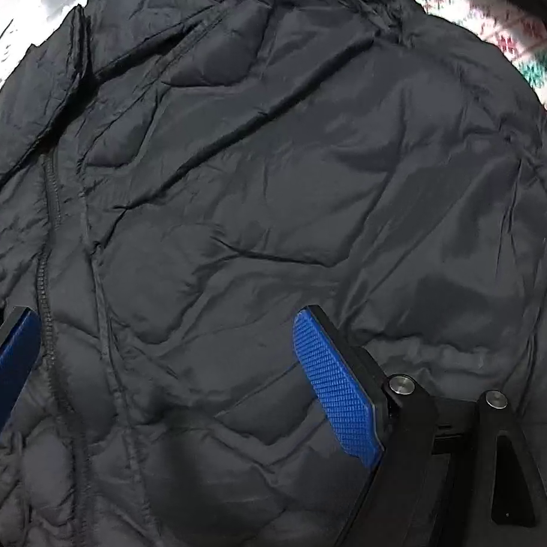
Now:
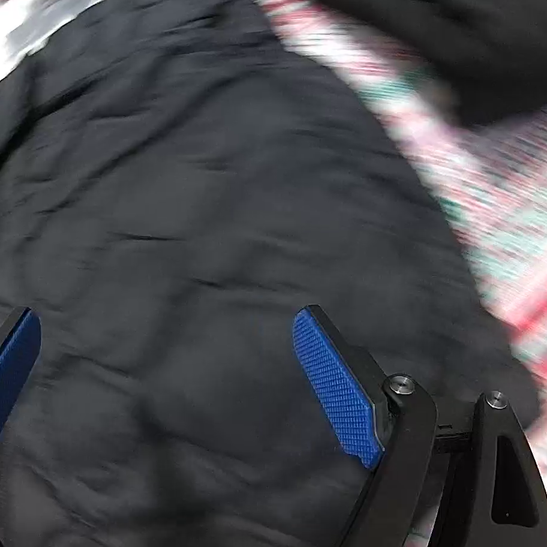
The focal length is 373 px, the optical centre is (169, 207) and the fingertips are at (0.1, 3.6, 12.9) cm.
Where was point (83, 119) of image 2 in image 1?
[164, 86]
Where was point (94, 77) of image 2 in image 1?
[169, 33]
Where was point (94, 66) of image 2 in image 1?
[167, 21]
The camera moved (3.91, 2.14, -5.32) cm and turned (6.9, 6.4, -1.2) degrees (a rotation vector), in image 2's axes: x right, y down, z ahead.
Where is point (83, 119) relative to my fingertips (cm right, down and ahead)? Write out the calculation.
Same point in image 1: (164, 86)
Lens distortion: small
With the camera's turn undone = (164, 86) rotated by (-6.9, -6.4, 1.2) degrees = (125, 133)
Disparity in x = 125 - 83 = 42 px
Pixels from centre = 125 - 169 = -44 px
Depth = (focal length * move right - pixels from centre * move ahead) / disparity = (373 * 3.91 - (-44) * (-5.32)) / 42 = (1458.43 - 234.08) / 42 = 1224.35 / 42 = 29.2 cm
Right of the camera ~ -7.0 cm
Down from the camera ~ -7.1 cm
Offset = (right, down, depth) - fingertips = (-7.0, -7.1, 29.2) - (0.1, 3.6, 12.9) = (-7.1, -10.7, 16.3) cm
If I closed now, would that point be between the fingertips? no
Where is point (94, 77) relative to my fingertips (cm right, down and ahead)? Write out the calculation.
Same point in image 1: (169, 33)
Lens distortion: too large to triangulate
Depth by eye ~ 31.4 cm
Right of the camera ~ -6.7 cm
Down from the camera ~ -11.6 cm
Offset = (right, down, depth) - fingertips = (-6.7, -11.6, 31.4) - (0.1, 3.6, 12.9) = (-6.8, -15.2, 18.5) cm
If I closed now, would that point be between the fingertips? no
